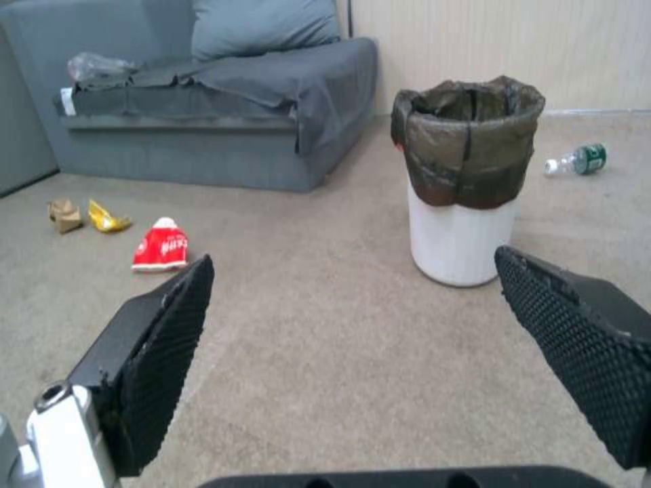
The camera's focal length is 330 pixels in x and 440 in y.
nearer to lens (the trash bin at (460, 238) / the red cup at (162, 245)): The trash bin.
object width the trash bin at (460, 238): 0.201 m.
